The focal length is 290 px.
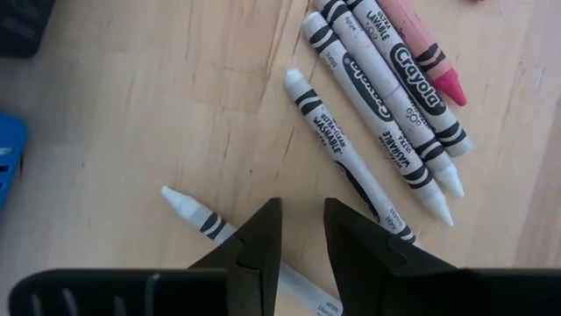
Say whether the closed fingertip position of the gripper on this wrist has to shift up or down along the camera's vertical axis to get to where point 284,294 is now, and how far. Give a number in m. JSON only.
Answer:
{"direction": "down", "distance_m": 0.034}

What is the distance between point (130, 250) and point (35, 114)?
0.206 ft

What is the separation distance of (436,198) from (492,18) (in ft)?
0.23

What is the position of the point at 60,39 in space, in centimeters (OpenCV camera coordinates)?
(-8.2, -4.4, 10.4)

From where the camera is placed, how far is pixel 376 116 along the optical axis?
9.9 centimetres

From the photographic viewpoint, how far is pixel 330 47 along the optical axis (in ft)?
0.32

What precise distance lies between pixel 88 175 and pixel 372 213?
0.358ft

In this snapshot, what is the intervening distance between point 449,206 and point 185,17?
0.12 meters

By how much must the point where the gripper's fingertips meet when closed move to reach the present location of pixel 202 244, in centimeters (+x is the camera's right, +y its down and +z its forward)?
(-4.0, 1.4, 0.0)

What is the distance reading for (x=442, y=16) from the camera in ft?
0.34

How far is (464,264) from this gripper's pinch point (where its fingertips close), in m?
0.07

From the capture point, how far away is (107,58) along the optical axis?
4.13 inches

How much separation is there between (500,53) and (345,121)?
63 mm

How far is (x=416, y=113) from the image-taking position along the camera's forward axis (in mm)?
99

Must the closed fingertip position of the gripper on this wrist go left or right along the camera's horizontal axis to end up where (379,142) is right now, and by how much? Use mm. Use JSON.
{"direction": "right", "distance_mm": 27}

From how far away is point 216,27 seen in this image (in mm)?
104

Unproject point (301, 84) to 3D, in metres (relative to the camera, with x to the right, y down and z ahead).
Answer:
(0.008, -0.026, 0.100)

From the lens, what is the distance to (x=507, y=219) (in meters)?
0.11

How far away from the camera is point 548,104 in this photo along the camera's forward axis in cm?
10.6

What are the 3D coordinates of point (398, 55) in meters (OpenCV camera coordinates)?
(0.042, -0.036, 0.099)

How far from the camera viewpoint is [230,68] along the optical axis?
0.10 metres

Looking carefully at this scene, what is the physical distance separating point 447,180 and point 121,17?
0.437ft
